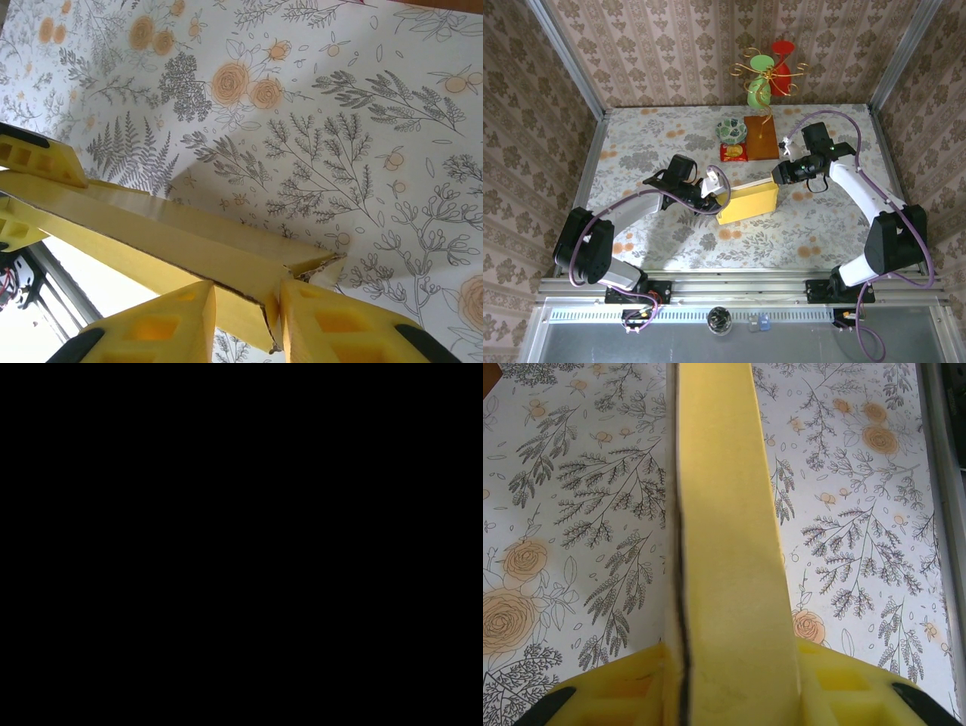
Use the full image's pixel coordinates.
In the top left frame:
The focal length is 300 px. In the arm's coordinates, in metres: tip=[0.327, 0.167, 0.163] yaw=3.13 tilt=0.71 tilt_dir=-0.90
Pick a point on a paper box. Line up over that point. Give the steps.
Paper box: at (152, 227)
Where the gripper would land: (254, 289)
Error right in the picture ~ -0.057 m
Error up in the picture ~ 0.019 m
Picture right, in the arm's axes = (cos(yaw), sin(yaw)) = (cos(3.13), sin(3.13)) = (-1.000, 0.012)
Picture up, in the arm's axes = (-sin(yaw), cos(yaw)) = (-0.012, -1.000)
Move = error right * picture right + error up * picture up = -0.057 * (-1.000, 0.012) + 0.019 * (-0.012, -1.000) = (0.057, -0.020) m
New position = tip + move = (0.327, 0.167) + (0.057, -0.020) = (0.384, 0.147) m
Distance to move = sqrt(0.057**2 + (-0.020)**2) = 0.060 m
Lined up before the move (within 0.02 m)? 0.060 >= 0.02, so no
